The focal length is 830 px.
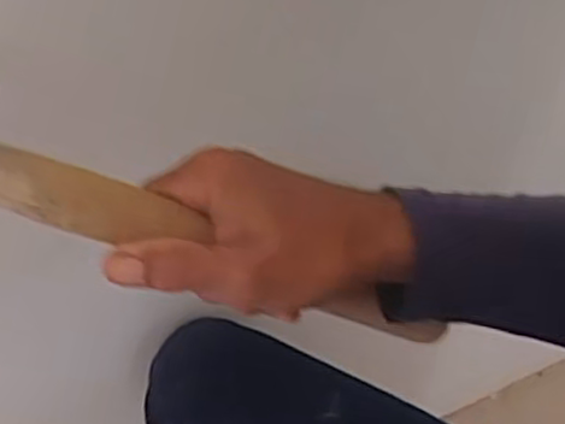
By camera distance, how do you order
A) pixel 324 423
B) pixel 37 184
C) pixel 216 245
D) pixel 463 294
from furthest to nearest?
1. pixel 324 423
2. pixel 463 294
3. pixel 216 245
4. pixel 37 184

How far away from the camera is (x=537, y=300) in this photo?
1.469ft

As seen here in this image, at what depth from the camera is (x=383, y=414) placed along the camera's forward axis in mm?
614

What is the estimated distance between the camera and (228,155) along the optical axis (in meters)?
0.409

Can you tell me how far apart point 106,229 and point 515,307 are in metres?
0.223

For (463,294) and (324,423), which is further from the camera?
(324,423)

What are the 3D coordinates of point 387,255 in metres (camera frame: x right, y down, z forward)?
(0.050, 0.021, 0.396)

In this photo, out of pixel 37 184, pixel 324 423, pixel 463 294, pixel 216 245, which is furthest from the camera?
pixel 324 423

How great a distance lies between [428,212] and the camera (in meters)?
0.435

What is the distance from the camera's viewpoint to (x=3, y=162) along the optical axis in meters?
0.345

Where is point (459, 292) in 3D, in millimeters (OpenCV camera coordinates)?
(95, 43, 442)

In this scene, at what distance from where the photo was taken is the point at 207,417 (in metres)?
0.611

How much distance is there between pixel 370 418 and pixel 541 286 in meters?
0.209

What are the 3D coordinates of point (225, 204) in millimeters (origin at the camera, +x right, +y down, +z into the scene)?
(-27, -4, 393)

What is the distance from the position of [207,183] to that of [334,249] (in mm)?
68

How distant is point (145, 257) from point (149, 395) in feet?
1.013

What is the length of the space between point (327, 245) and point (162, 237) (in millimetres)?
77

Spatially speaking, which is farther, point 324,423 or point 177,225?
point 324,423

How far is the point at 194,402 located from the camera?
62.0cm

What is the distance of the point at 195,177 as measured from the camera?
1.305 feet

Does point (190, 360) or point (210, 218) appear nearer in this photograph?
point (210, 218)

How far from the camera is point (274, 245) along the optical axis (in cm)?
38.6

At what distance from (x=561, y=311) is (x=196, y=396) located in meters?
0.289
